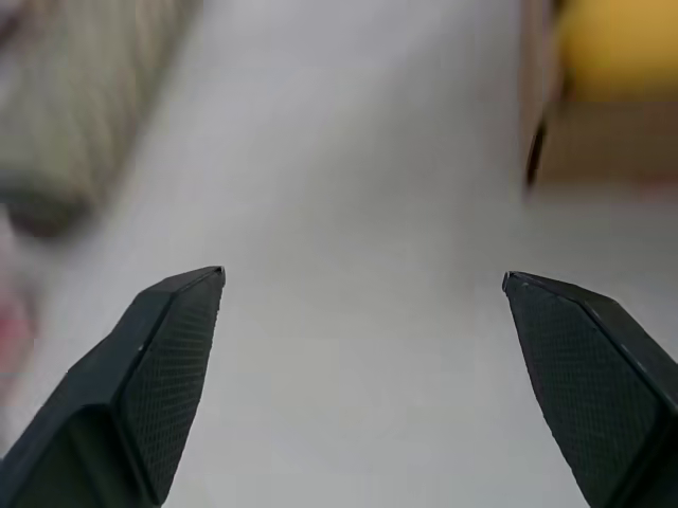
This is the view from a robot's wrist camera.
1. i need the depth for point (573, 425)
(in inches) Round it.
3 in.
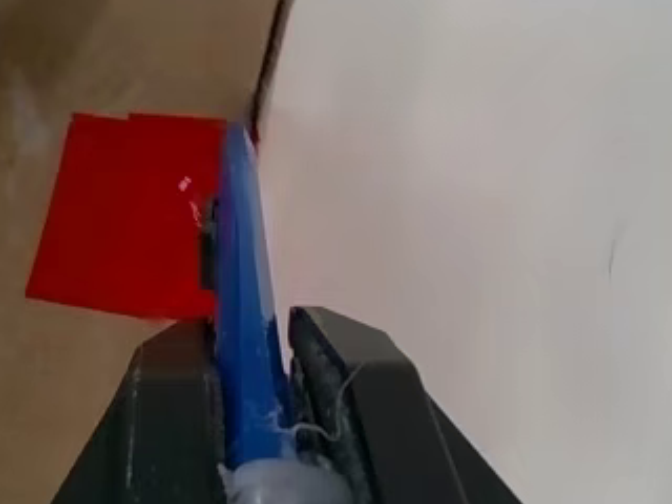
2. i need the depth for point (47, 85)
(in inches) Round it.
7 in.
